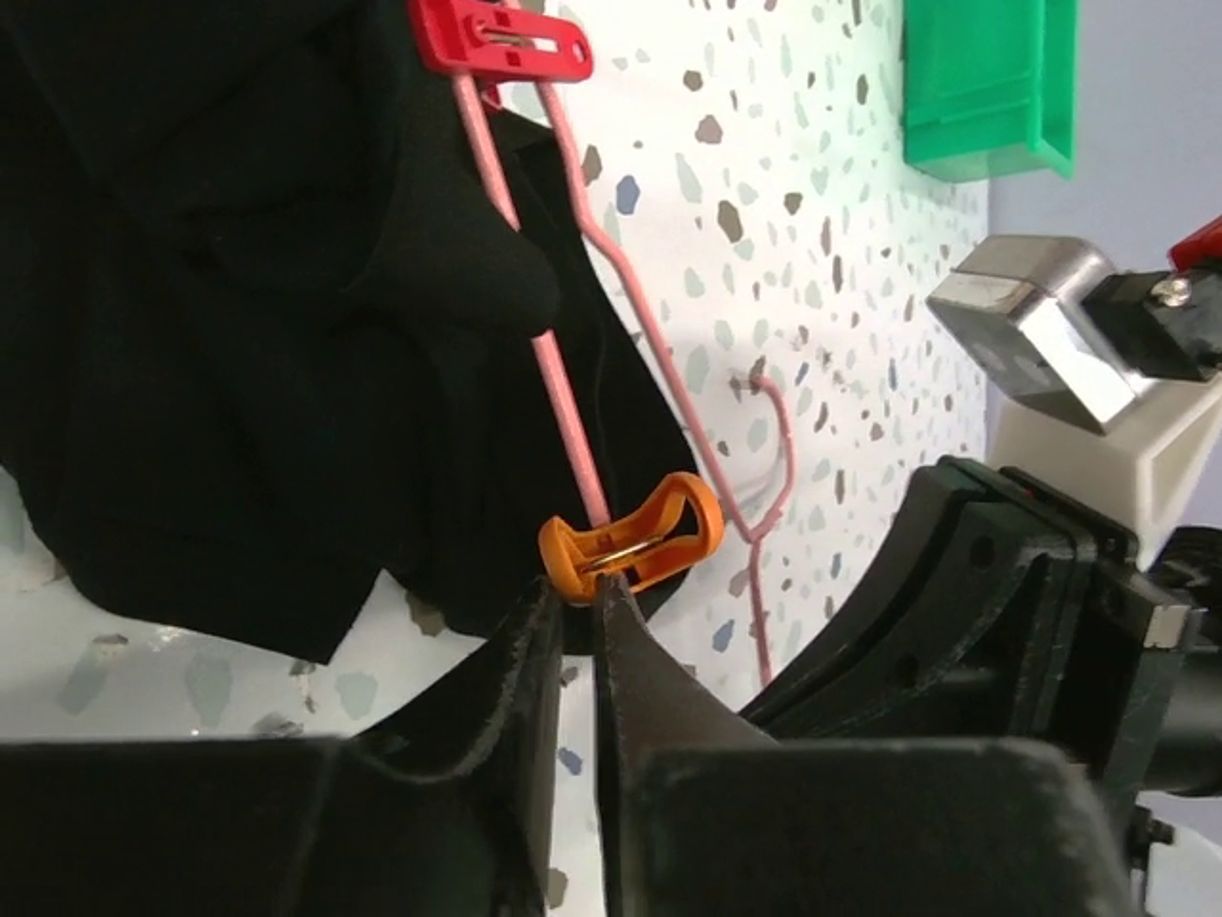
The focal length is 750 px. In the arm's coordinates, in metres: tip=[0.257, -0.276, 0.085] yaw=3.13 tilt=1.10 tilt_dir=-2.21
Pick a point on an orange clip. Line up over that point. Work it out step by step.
Orange clip: at (634, 545)
Spot straight below the gripper: (407, 554)
Error right in the image ≈ 0.010 m
Error up in the image ≈ 0.007 m
Image right, in the arm's axes = (cos(yaw), sin(yaw)) = (cos(3.13), sin(3.13)) = (-1.000, 0.012)
Image up, in the arm's axes = (-sin(yaw), cos(yaw)) = (-0.012, -1.000)
Move = error right · image right + error up · image up = 0.010 · (-1.000, 0.012) + 0.007 · (-0.012, -1.000) = (-0.010, -0.007) m
Goal = tip + move = (0.257, -0.276) + (-0.010, -0.007) = (0.247, -0.283) m
Length of the move = √((-0.010)² + (-0.007)²) = 0.012 m
Lined up before moving (within 0.02 m)? 0.012 < 0.02, so yes
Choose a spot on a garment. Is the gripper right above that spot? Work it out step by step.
Garment: at (273, 306)
Spot straight below the gripper: (407, 554)
Error right in the image ≈ -0.038 m
Error up in the image ≈ 0.056 m
Image right, in the arm's axes = (cos(yaw), sin(yaw)) = (cos(3.13), sin(3.13)) = (-1.000, 0.012)
Image up, in the arm's axes = (-sin(yaw), cos(yaw)) = (-0.012, -1.000)
Move = error right · image right + error up · image up = -0.038 · (-1.000, 0.012) + 0.056 · (-0.012, -1.000) = (0.037, -0.056) m
Goal = tip + move = (0.257, -0.276) + (0.037, -0.056) = (0.294, -0.332) m
Length of the move = √(0.037² + (-0.056)²) = 0.067 m
Lined up (within 0.02 m)? 0.067 ≥ 0.02, so no
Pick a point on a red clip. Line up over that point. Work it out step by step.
Red clip: at (482, 39)
Spot straight below the gripper: (407, 554)
Error right in the image ≈ -0.014 m (measured in the arm's xy plane; from this camera angle, the point appears right of the landing spot)
Error up in the image ≈ 0.106 m
Image right, in the arm's axes = (cos(yaw), sin(yaw)) = (cos(3.13), sin(3.13)) = (-1.000, 0.012)
Image up, in the arm's axes = (-sin(yaw), cos(yaw)) = (-0.012, -1.000)
Move = error right · image right + error up · image up = -0.014 · (-1.000, 0.012) + 0.106 · (-0.012, -1.000) = (0.013, -0.106) m
Goal = tip + move = (0.257, -0.276) + (0.013, -0.106) = (0.270, -0.382) m
Length of the move = √(0.013² + (-0.106)²) = 0.107 m
Lined up before moving (within 0.02 m)? 0.107 ≥ 0.02, so no
